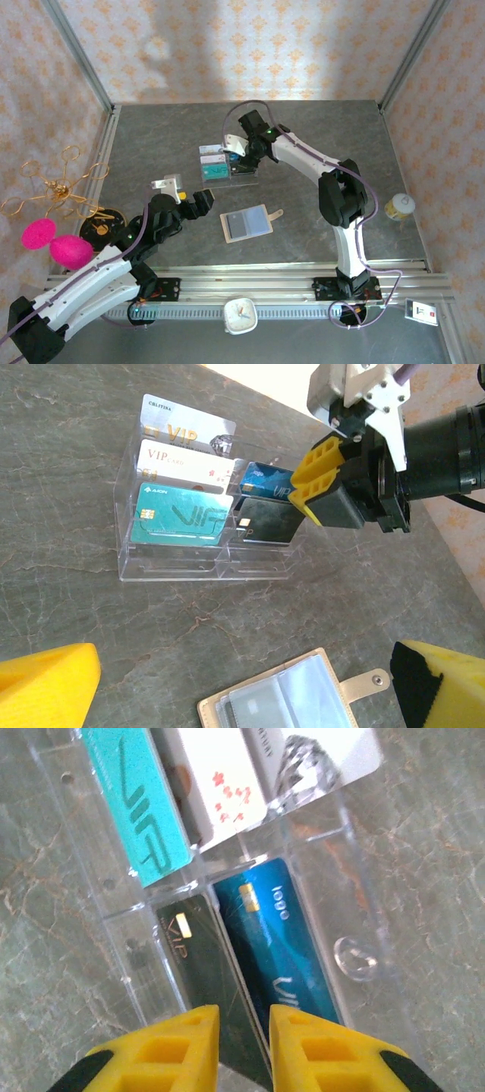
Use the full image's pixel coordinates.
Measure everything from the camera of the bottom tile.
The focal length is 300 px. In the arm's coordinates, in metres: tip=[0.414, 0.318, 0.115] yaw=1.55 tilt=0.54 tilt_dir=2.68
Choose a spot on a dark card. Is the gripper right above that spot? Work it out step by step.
Dark card: at (199, 956)
Going straight down, the gripper lands at: (232, 1000)
Error right in the image ≈ -0.012 m
Error up in the image ≈ 0.015 m
Image right, in the arm's axes = (cos(yaw), sin(yaw)) = (cos(1.55), sin(1.55)) = (0.021, 1.000)
Image up, in the arm's axes = (-sin(yaw), cos(yaw)) = (-1.000, 0.021)
Move = error right × image right + error up × image up = -0.012 × (0.021, 1.000) + 0.015 × (-1.000, 0.021) = (-0.015, -0.012) m
New position = tip + move = (0.414, 0.318) + (-0.015, -0.012) = (0.399, 0.306) m
Distance to move = √((-0.015)² + (-0.012)²) = 0.019 m
Lined up (within 0.02 m)? 0.019 < 0.02, so yes
